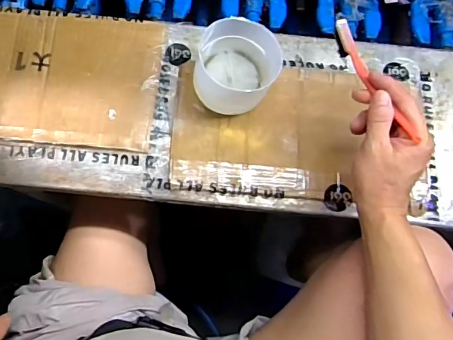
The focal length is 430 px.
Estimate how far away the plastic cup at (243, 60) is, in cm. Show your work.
Edges: (237, 17), (237, 115)
True size ≈ 11.7 cm
Size in pixels = 115 − 17 = 98 px
Depth = focal length × true size / size in pixels = 430 × 11.7 / 98 = 51.3 cm
